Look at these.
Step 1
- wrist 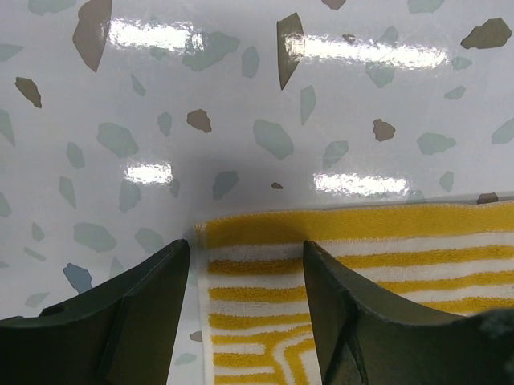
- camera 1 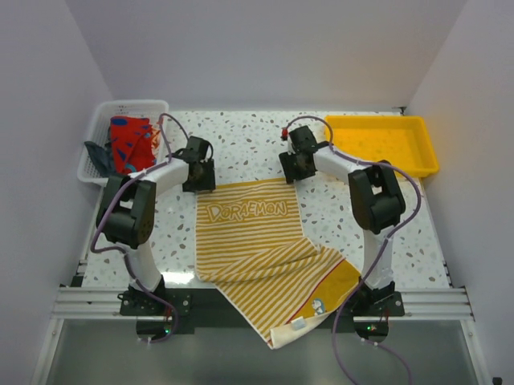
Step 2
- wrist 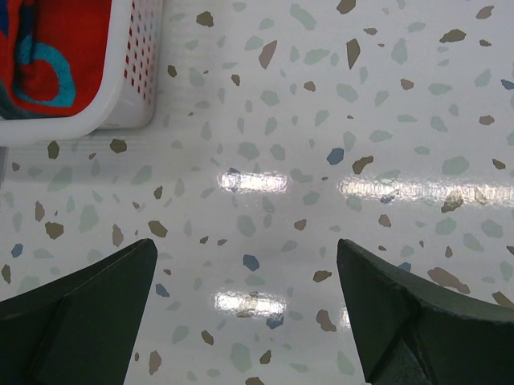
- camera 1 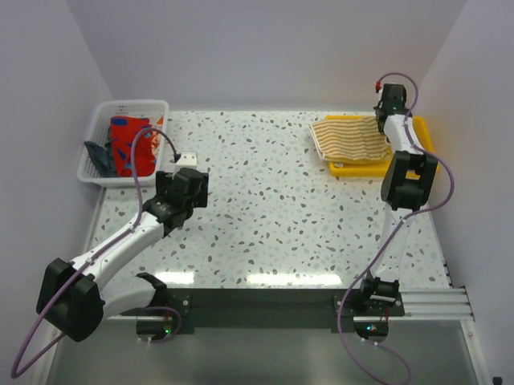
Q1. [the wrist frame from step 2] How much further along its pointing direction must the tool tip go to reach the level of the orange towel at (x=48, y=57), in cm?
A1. 19.5 cm

